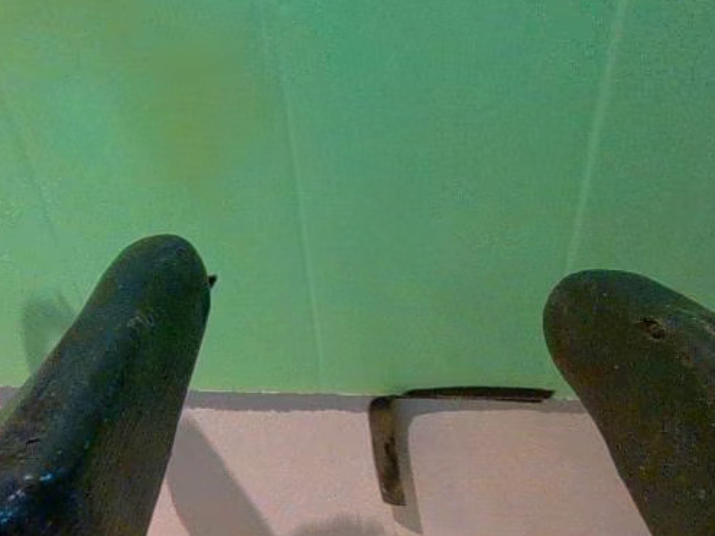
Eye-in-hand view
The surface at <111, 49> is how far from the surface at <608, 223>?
213 mm
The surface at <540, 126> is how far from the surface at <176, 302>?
186 mm
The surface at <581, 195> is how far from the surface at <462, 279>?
64 mm
